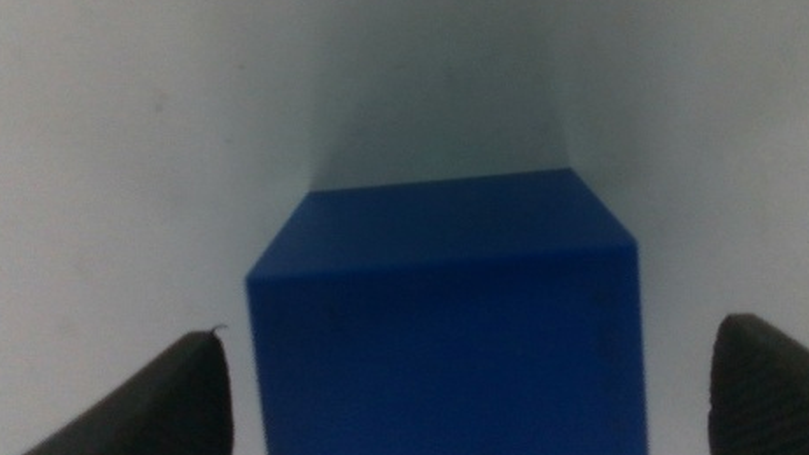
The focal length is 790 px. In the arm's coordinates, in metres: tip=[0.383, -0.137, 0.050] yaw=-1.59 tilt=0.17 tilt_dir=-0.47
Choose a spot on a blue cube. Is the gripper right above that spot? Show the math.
Blue cube: pixel (447, 338)
Spot straight below the gripper: (468, 386)
Error right in the picture ≈ -0.003 m
Error up in the picture ≈ 0.013 m
Picture right, in the arm's axes = (cos(yaw), sin(yaw)) = (cos(-1.59), sin(-1.59)) = (-0.019, -1.000)
Picture up, in the arm's axes = (-sin(yaw), cos(yaw)) = (1.000, -0.019)
Move = error right × picture right + error up × picture up = -0.003 × (-0.019, -1.000) + 0.013 × (1.000, -0.019) = (0.013, 0.003) m
New position = tip + move = (0.383, -0.137) + (0.013, 0.003) = (0.396, -0.134) m
Length of the move = √(0.013² + 0.003²) = 0.013 m
Lined up (within 0.02 m)? 0.013 < 0.02, so yes
